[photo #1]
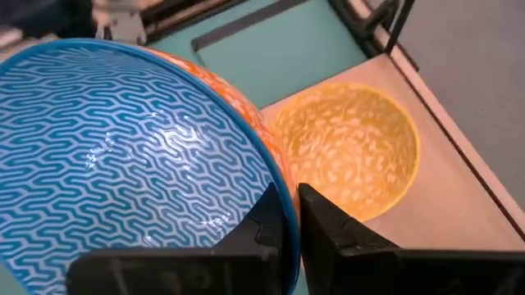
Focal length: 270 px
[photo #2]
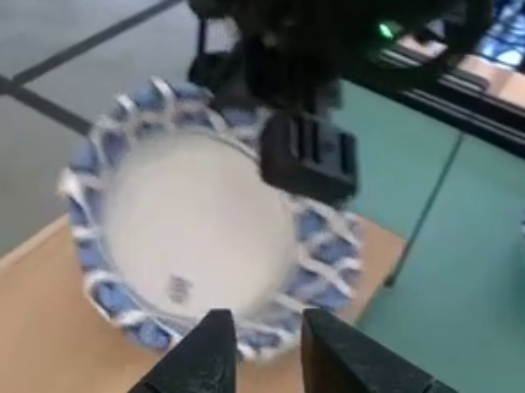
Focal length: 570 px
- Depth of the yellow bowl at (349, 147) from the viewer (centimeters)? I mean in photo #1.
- around 25.6 centimeters
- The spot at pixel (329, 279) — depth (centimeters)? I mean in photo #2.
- around 35.8 centimeters
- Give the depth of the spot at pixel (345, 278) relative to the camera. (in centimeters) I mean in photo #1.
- around 6.1 centimeters
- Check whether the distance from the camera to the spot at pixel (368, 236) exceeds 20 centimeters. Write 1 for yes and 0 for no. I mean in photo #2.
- 1
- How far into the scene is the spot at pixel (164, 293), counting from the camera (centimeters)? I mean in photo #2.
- around 34.7 centimeters
